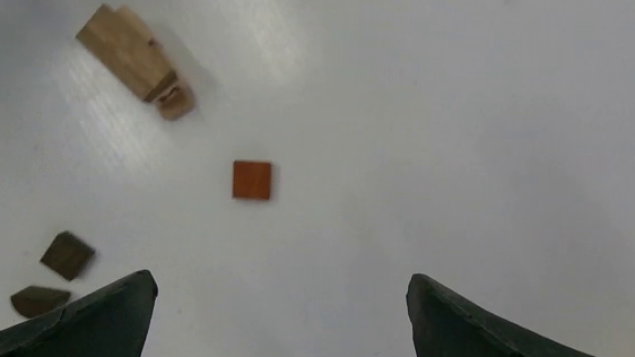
the tan block at (127, 49) approach-axis distance ahead of gripper (mm): 190
the tan block at (127, 49) left or right of hand: left
